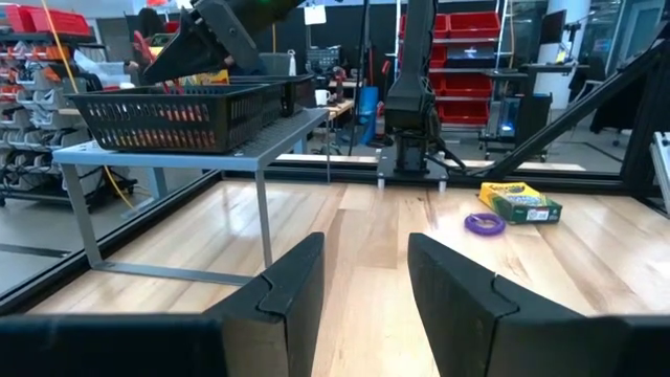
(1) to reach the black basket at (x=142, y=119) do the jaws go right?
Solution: no
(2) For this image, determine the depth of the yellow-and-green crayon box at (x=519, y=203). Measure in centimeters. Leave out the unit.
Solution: 47.1
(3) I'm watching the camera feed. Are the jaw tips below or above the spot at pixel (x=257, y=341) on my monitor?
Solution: above
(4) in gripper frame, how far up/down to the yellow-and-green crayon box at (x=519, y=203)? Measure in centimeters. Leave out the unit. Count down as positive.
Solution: 12.1
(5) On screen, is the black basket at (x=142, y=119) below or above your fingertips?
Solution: above
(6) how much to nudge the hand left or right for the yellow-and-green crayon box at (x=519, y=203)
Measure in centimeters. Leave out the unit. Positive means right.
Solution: 24.2
